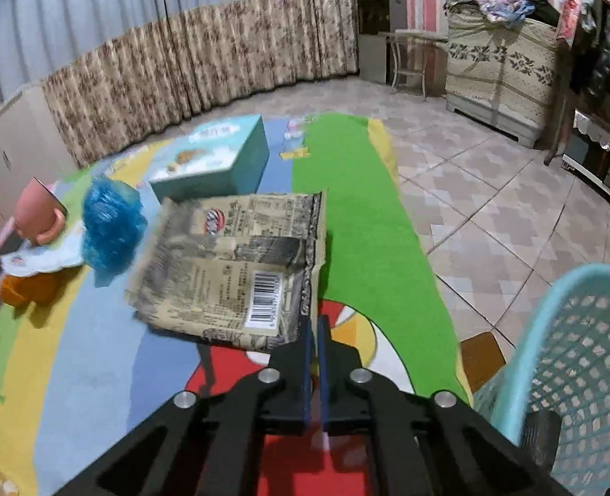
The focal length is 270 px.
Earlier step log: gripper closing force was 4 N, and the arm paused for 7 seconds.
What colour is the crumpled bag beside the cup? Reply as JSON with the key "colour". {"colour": "blue"}
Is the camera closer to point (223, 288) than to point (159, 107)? Yep
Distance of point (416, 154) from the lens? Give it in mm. I'd estimate 1177 millimetres.
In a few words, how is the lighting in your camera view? Fairly bright, soft indoor light
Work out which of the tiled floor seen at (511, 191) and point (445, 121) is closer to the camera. Going with the tiled floor seen at (511, 191).
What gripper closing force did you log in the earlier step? The logged gripper closing force was 4 N.
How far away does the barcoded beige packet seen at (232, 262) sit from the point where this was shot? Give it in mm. 150 millimetres or so.
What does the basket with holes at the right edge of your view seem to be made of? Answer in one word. Plastic
